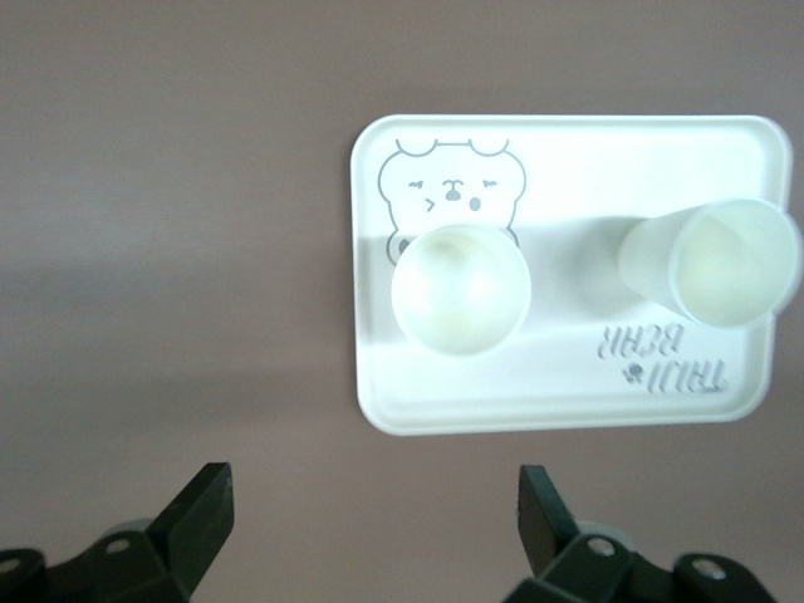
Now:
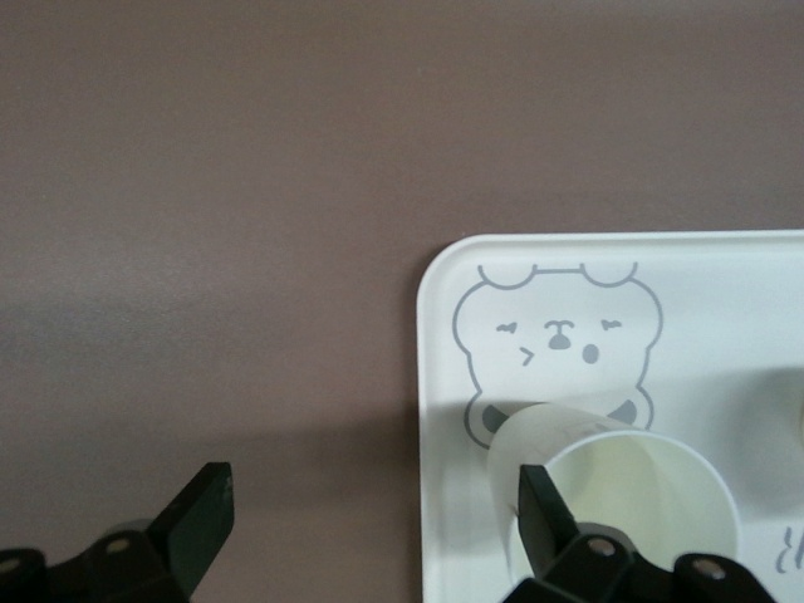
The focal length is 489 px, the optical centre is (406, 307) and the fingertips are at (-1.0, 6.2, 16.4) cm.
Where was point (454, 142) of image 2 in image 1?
[378, 47]
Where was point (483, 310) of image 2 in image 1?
[399, 172]
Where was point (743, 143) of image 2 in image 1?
[589, 51]
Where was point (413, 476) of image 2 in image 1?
[349, 287]
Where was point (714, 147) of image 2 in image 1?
[568, 53]
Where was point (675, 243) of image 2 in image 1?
[535, 124]
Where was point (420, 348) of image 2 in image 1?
[353, 196]
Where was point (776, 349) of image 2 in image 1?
[606, 203]
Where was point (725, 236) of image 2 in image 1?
[570, 119]
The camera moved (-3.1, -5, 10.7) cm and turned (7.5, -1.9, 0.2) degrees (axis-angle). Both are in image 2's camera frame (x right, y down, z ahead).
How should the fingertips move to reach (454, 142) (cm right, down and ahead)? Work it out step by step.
Match in image 1: (378, 47)
Lens distortion: small
With the camera's turn undone = (378, 47) rotated by (-7.5, 1.9, -0.2) degrees = (395, 125)
Disparity in x = 395 − 454 = -59 px
Pixels from centre = 395 − 406 = -11 px
Depth = (focal length × move right − pixels from centre × move ahead) ÷ disparity = (489 × (-3.1) − (-11) × 10.7) ÷ (-59) = (-1515.9 − (-117.7)) ÷ (-59) = -1398.2 ÷ (-59) = 23.7 cm
Right of the camera = (x − centre x) × depth ÷ focal length = (454 − 406) × 23.7 ÷ 489 = 2.3 cm
Down from the camera = (y − centre y) × depth ÷ focal length = (142 − 307) × 23.7 ÷ 489 = -8.0 cm
From the fingertips = (right, down, depth) − fingertips = (2.3, -8.0, 23.7) − (-1.0, 6.2, 16.4) = (3.3, -14.2, 7.3) cm
Between the fingers? no
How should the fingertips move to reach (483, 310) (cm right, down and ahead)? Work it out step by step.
Match in image 1: (399, 172)
Lens distortion: small
With the camera's turn undone = (399, 172) rotated by (-7.5, 1.9, -0.2) degrees = (415, 239)
Disparity in y = 239 − 310 = -71 px
Pixels from centre = 239 − 307 = -68 px
Depth = (focal length × move down − pixels from centre × move ahead) ÷ disparity = (489 × (-5) − (-68) × 10.7) ÷ (-71) = (-2445 − (-727.6)) ÷ (-71) = -1717.4 ÷ (-71) = 24.2 cm
Right of the camera = (x − centre x) × depth ÷ focal length = (483 − 406) × 24.2 ÷ 489 = 3.8 cm
Down from the camera = (y − centre y) × depth ÷ focal length = (310 − 307) × 24.2 ÷ 489 = 0.1 cm
From the fingertips = (right, down, depth) − fingertips = (3.8, 0.1, 24.2) − (-1.0, 6.2, 16.4) = (4.8, -6.1, 7.8) cm
Between the fingers? no
